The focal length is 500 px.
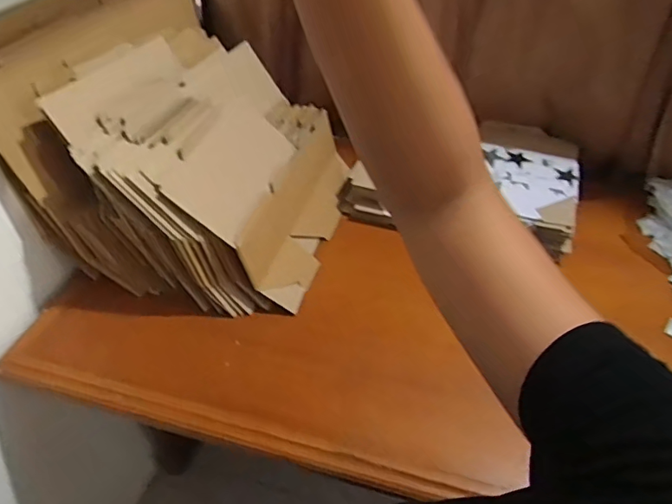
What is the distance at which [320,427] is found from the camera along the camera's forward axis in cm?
74.7

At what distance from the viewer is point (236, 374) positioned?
0.80 meters

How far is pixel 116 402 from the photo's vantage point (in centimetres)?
77.1

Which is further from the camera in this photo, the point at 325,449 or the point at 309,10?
the point at 325,449

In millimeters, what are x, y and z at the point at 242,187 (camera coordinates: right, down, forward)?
(-152, -106, 835)

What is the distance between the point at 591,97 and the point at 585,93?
0.82 inches

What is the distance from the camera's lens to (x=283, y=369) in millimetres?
800

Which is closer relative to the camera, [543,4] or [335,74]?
[335,74]

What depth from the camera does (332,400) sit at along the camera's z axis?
76.6cm

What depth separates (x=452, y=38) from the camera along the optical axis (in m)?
1.07

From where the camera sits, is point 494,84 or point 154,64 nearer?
point 154,64

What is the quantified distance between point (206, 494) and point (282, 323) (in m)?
0.76

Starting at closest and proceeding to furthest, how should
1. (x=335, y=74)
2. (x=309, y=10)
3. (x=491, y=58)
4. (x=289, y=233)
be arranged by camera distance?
1. (x=309, y=10)
2. (x=335, y=74)
3. (x=289, y=233)
4. (x=491, y=58)

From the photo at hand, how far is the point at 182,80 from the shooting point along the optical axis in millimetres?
870

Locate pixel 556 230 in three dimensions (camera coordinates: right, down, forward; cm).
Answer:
(41.1, -4.0, 92.2)

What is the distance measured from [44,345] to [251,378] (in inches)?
13.48

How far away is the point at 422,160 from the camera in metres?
0.28

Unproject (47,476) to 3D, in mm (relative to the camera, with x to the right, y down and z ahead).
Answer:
(-645, 503, 1158)

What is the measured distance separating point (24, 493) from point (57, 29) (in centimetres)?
95.6

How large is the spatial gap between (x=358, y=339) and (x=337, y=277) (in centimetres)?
13.9

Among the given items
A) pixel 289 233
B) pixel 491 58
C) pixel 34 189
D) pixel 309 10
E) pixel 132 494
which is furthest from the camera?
pixel 132 494

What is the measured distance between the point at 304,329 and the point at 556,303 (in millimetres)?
604

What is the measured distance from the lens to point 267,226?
0.87 m
